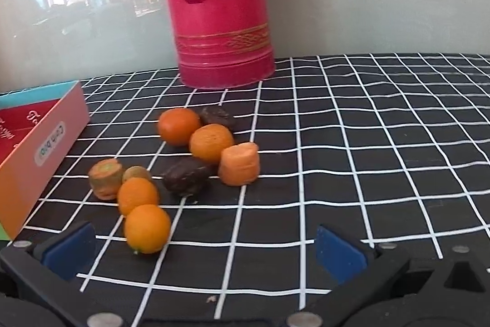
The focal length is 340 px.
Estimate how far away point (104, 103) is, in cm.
50.0
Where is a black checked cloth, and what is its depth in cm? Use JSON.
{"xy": [427, 153], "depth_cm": 26.5}
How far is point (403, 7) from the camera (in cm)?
48.9
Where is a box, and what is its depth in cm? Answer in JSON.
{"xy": [3, 134], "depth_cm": 44.9}
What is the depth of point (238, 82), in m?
0.469
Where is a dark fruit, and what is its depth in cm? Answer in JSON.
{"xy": [187, 176], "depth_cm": 26.2}
